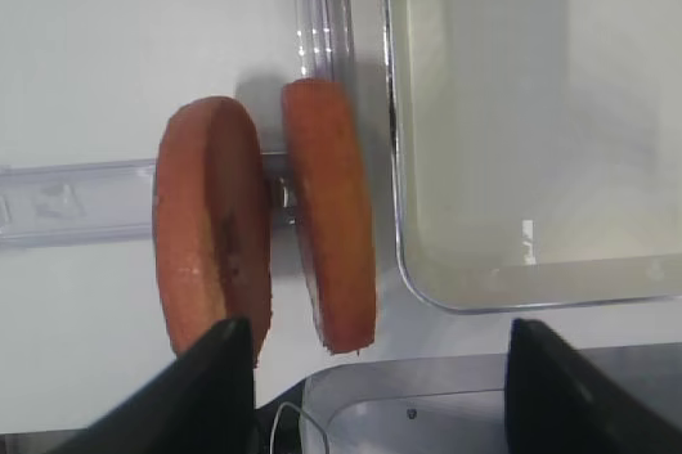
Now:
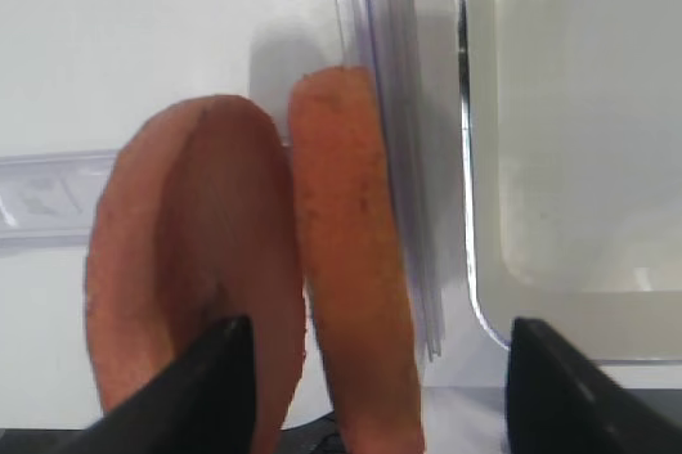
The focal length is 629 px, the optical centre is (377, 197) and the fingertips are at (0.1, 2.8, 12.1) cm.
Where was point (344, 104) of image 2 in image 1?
[327, 102]
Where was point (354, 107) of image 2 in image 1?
[334, 104]
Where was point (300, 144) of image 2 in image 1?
[294, 128]
